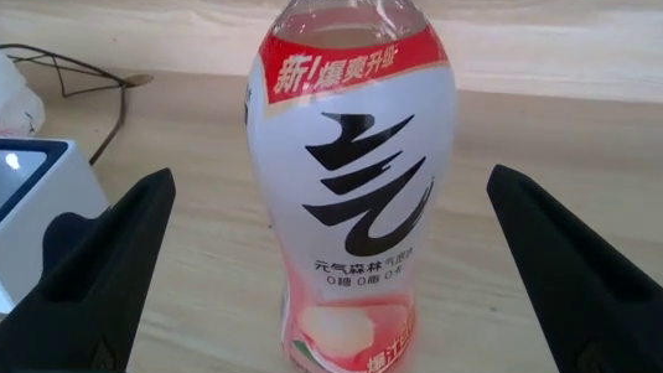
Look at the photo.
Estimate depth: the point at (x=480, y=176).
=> Its depth is about 32.3 cm.
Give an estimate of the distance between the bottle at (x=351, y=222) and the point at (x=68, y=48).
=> Estimated: 66.2 cm.
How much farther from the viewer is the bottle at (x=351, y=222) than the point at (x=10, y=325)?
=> About 5.3 cm.
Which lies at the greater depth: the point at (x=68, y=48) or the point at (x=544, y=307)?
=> I think the point at (x=68, y=48).
